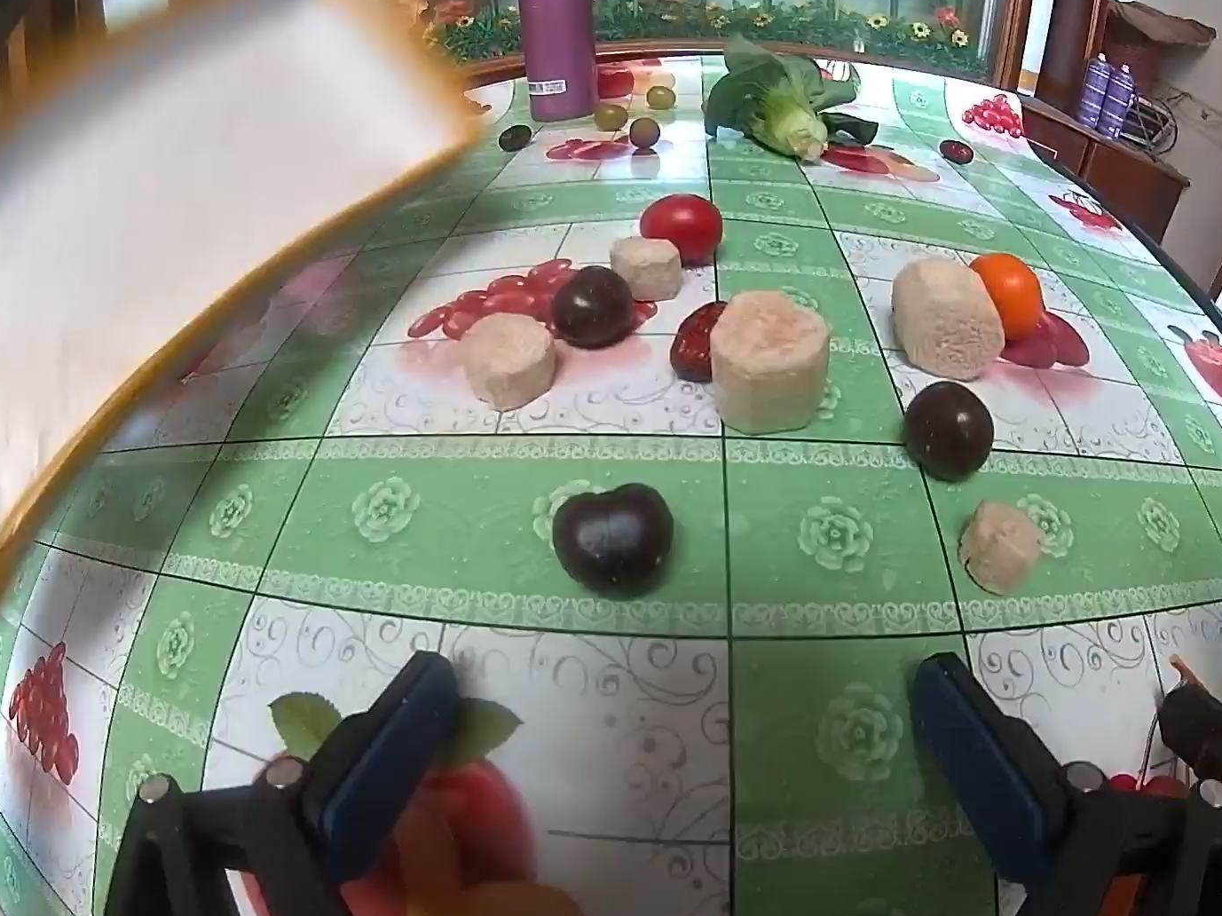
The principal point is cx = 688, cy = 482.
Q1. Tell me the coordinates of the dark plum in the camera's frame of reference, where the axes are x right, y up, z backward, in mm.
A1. [-15, -9, -114]

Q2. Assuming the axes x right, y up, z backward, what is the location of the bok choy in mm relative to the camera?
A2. [65, 261, -285]

